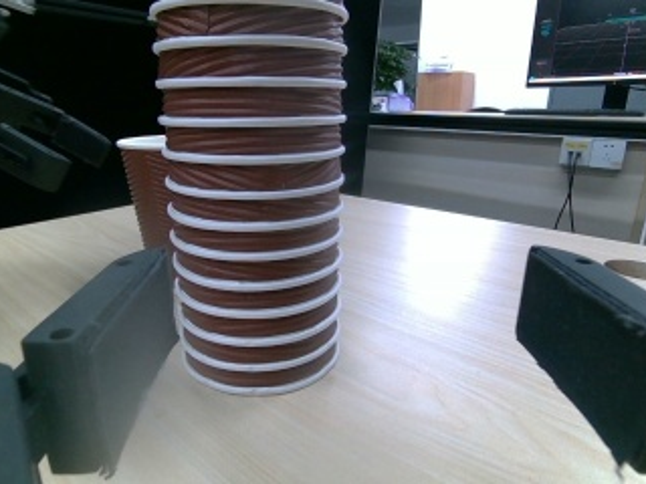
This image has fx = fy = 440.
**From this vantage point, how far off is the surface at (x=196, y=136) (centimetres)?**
17.8 centimetres

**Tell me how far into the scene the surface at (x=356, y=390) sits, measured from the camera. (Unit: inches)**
8.6 inches

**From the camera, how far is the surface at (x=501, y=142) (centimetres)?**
157.1 centimetres

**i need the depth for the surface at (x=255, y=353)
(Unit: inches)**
8.1 inches

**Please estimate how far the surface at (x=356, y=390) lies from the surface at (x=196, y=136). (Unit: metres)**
0.141 metres

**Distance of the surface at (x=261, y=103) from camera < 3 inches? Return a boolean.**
False

